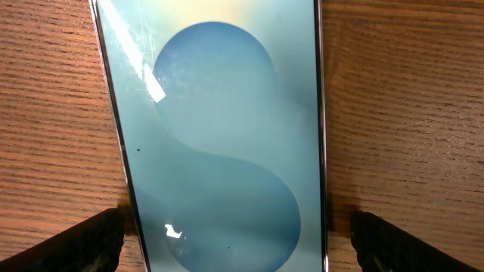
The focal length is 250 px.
How much does the wrist need to advance for the fingertips to be even with the phone at (x=212, y=60)? Answer: 15 mm
How far do I need to slide sideways to line up with the phone at (x=212, y=60)? Answer: Left 9 mm
